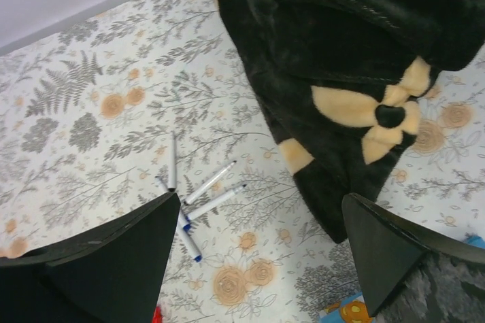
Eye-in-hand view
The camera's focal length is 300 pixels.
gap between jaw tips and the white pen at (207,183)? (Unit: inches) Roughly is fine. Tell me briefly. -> My estimate: 9 inches.
